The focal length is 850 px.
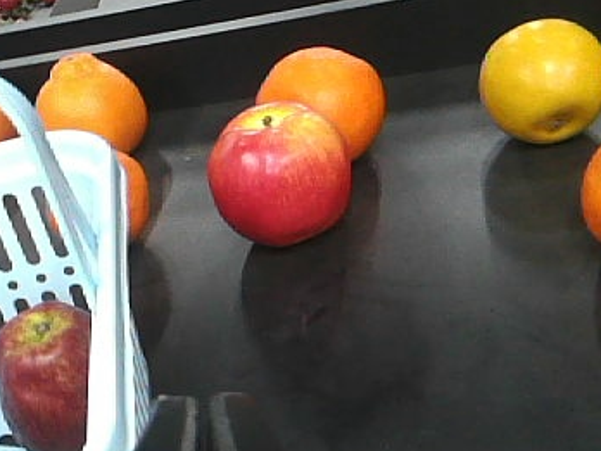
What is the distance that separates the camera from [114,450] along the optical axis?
0.252 meters

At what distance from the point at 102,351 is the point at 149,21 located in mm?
668

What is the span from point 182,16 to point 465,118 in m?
0.341

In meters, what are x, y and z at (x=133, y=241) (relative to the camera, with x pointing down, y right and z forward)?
(0.012, -0.121, 0.620)

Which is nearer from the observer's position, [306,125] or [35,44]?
[306,125]

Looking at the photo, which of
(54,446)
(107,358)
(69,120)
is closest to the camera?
(107,358)

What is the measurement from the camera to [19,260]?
1.523ft

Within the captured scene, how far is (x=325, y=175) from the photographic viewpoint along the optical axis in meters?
0.545

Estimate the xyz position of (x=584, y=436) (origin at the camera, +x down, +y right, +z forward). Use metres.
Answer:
(0.096, 0.127, 0.409)

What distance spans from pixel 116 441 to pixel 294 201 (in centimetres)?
29.9

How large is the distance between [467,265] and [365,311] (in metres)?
0.070

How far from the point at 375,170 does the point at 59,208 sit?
1.215ft

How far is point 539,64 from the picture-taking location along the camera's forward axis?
594 mm

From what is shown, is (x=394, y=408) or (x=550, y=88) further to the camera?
(x=550, y=88)

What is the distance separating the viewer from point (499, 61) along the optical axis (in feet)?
2.015

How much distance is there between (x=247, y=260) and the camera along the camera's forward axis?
0.574 meters

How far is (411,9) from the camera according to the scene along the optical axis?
29.52 inches

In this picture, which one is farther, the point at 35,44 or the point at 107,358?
the point at 35,44

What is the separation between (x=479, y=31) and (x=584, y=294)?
1.079 ft

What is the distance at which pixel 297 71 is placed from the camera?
2.059 feet

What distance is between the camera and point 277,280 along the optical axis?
0.548 metres

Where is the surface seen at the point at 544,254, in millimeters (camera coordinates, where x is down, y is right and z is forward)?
(18, 141, 529)

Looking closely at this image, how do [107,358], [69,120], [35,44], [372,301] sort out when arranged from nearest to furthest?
1. [107,358]
2. [372,301]
3. [69,120]
4. [35,44]
